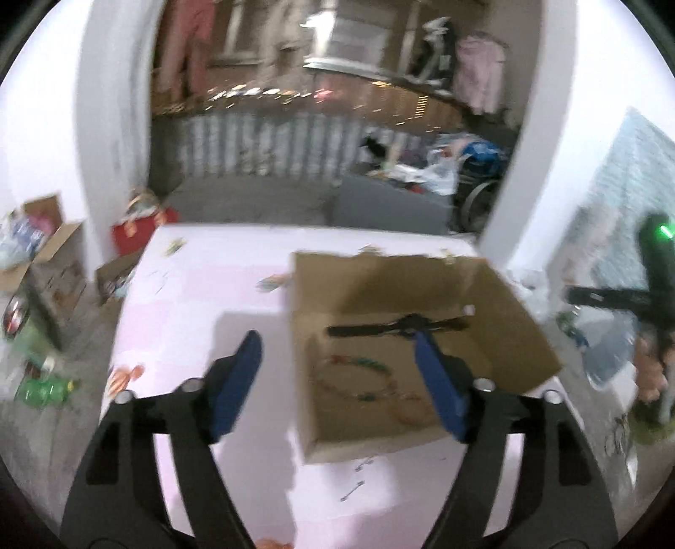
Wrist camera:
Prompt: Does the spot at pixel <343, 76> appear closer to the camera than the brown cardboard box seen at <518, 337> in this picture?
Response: Nope

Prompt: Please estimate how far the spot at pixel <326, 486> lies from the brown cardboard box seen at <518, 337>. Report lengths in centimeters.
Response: 29.4 centimetres

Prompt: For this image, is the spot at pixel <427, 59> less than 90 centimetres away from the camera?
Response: Nope

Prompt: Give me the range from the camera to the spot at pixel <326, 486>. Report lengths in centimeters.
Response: 18.8 centimetres

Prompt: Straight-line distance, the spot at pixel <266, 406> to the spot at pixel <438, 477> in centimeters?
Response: 21.0 centimetres

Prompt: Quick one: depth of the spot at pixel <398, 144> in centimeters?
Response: 212.0 centimetres

